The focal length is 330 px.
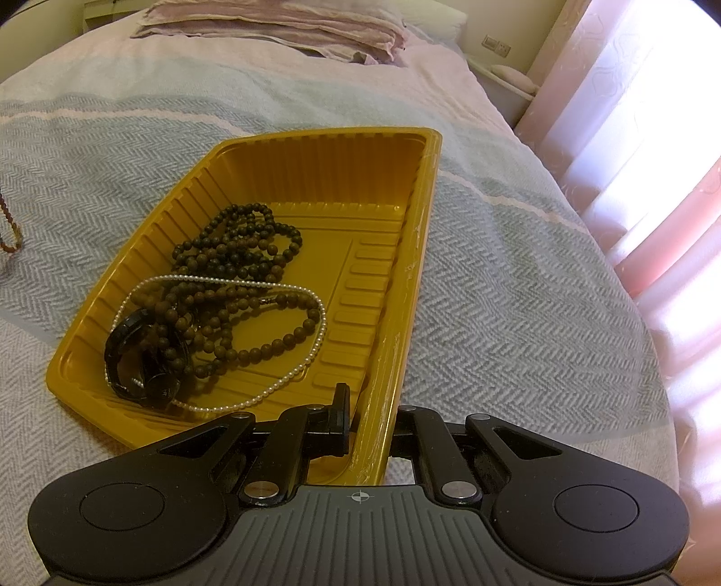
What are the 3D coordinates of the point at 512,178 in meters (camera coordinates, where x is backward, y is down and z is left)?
(-0.473, -0.215, -0.245)

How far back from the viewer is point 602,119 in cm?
94.6

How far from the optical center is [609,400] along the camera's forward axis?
263 millimetres

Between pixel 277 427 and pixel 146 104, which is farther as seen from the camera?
pixel 146 104

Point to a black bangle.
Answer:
(135, 356)

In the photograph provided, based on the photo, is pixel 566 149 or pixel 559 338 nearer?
pixel 559 338

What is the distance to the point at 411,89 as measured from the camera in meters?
0.626

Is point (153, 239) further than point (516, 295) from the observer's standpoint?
No

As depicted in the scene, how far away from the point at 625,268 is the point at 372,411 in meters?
1.097

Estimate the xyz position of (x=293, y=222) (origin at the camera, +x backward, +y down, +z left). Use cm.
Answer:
(-26.5, -7.3, 5.5)

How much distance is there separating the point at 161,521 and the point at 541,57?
2.215 m

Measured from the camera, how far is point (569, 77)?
1.071 m

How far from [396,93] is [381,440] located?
0.684m

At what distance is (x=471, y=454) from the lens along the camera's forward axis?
0.252 feet

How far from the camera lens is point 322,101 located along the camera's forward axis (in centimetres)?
45.7

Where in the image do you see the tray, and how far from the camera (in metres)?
[406,253], 0.144 metres

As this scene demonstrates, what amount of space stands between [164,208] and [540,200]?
0.503m

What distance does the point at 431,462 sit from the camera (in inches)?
2.60

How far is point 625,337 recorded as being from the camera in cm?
32.1
